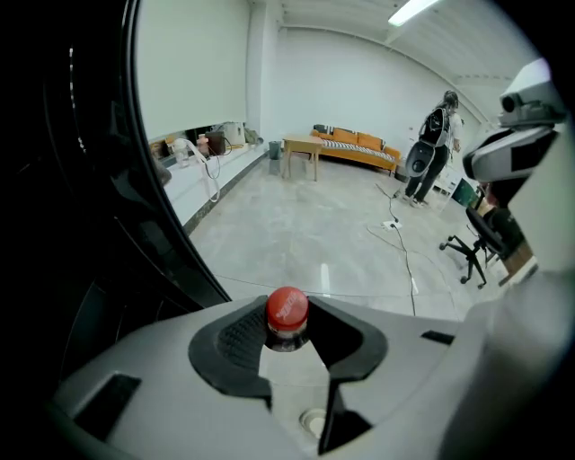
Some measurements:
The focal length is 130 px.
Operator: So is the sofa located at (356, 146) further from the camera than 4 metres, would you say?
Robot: no
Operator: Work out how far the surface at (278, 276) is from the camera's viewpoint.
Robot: 0.68 metres
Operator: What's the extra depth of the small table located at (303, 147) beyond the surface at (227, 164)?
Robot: 0.22 metres
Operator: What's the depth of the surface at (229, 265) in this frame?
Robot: 0.70 metres
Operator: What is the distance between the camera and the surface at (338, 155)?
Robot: 2.27 metres
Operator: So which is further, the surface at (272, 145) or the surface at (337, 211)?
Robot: the surface at (272, 145)
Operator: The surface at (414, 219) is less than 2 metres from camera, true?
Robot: yes
